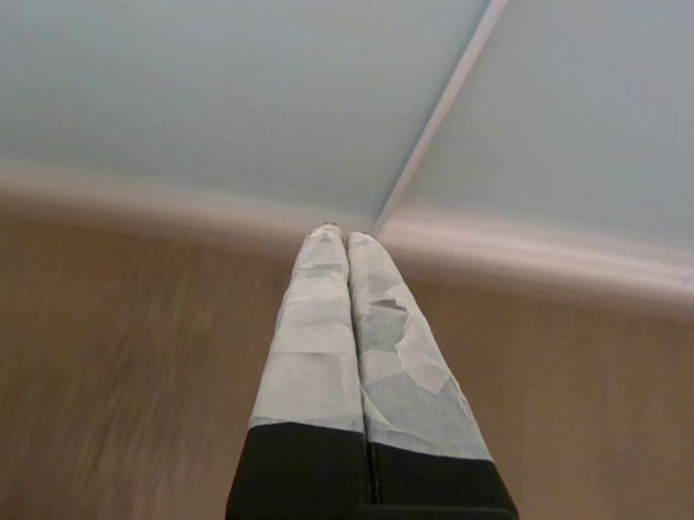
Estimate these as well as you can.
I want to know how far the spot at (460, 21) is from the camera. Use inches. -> 18.7 in
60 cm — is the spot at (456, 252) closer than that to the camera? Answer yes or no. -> No
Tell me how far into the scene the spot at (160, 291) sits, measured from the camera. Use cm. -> 77.5 cm
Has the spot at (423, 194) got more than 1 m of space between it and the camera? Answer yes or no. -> No
